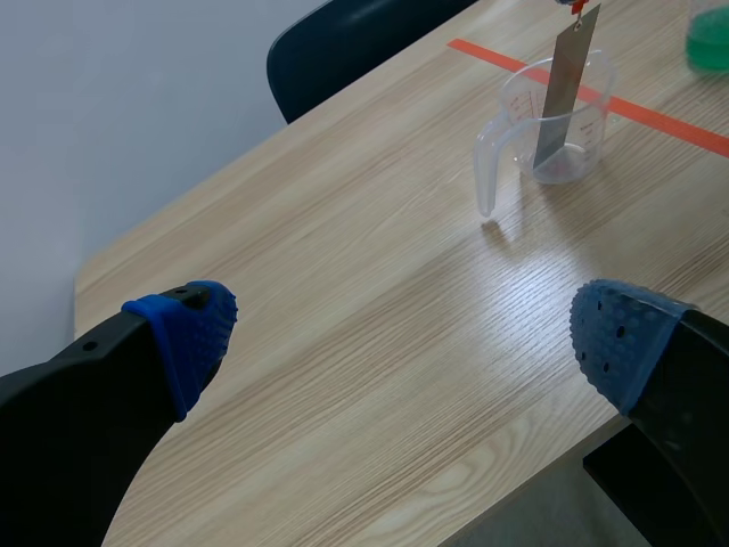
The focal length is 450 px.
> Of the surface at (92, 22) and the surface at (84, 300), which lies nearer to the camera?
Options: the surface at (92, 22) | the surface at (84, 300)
the surface at (84, 300)
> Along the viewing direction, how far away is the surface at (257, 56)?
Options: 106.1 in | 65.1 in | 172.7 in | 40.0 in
40.0 in
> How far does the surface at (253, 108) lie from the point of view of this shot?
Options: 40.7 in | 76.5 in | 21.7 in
40.7 in
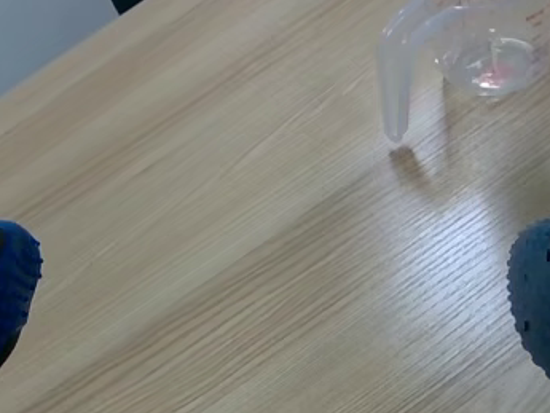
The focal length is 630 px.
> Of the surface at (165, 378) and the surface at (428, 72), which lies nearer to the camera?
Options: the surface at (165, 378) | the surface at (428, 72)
the surface at (165, 378)
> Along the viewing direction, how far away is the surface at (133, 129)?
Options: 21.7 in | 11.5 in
21.7 in
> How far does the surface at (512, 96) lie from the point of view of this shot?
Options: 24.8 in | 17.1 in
17.1 in
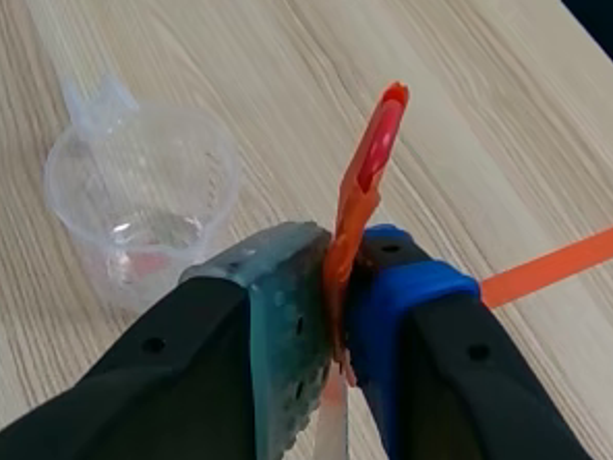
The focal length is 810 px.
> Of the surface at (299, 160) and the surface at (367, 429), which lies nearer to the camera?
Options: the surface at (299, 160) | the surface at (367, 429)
the surface at (367, 429)
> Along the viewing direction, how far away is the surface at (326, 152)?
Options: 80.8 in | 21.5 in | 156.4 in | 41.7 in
21.5 in
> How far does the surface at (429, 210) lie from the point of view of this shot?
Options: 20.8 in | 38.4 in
20.8 in
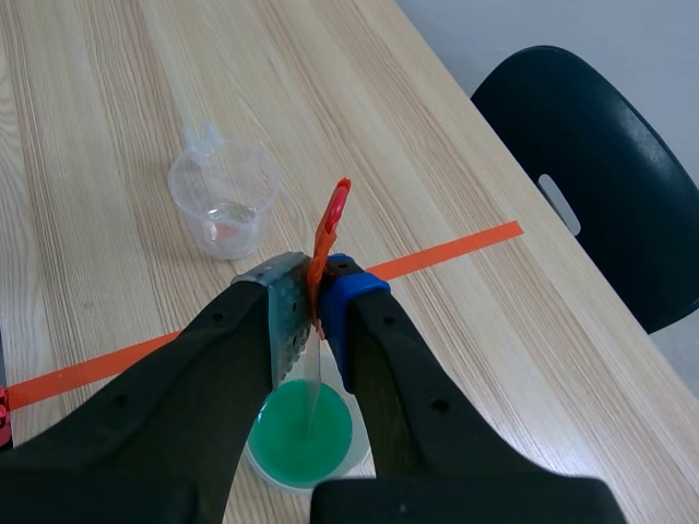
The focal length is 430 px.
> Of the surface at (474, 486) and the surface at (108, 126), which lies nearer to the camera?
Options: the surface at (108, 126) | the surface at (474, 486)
the surface at (474, 486)
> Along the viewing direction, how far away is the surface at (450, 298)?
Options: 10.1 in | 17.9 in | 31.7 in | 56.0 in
17.9 in
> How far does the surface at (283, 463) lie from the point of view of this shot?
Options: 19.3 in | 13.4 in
13.4 in
